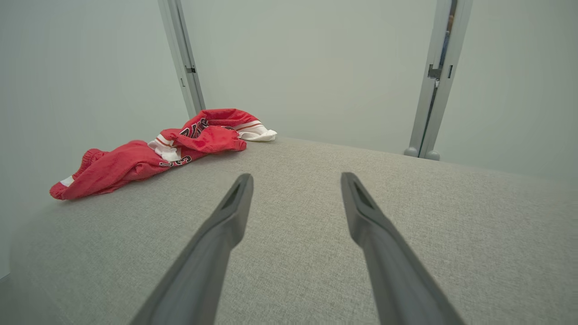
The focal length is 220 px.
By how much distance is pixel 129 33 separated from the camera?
2.500 feet

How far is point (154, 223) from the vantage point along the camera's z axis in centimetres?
31.2

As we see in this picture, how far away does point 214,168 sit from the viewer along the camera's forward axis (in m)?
0.43

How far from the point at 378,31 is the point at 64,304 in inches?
34.15

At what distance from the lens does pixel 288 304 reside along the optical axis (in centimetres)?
20.5

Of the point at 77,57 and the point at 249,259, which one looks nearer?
the point at 249,259

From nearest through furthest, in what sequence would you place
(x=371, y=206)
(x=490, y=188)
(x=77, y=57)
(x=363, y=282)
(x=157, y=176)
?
(x=371, y=206), (x=363, y=282), (x=490, y=188), (x=157, y=176), (x=77, y=57)

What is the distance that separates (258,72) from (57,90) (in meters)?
0.64

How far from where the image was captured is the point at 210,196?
1.146 feet

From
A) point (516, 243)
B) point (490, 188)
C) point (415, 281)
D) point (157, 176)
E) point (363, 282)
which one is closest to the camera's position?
point (415, 281)

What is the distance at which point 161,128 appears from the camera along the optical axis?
93.0 cm

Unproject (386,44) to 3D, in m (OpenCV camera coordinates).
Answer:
(0.294, -0.351, 0.659)

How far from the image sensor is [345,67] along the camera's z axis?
0.75 m

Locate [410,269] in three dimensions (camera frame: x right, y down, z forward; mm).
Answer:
(34, 30, 61)

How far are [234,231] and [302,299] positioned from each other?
16.5 centimetres

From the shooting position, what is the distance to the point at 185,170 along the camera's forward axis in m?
0.43

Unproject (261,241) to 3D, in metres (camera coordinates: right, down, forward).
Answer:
(-0.033, 0.095, 0.267)

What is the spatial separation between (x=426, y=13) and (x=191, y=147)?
2.262 feet

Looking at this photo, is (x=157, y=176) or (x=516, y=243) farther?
(x=157, y=176)

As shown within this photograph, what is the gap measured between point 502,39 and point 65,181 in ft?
3.30

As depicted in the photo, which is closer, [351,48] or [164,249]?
[164,249]

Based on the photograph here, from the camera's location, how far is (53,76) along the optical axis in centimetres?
60.2

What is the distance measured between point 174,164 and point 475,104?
2.599 feet
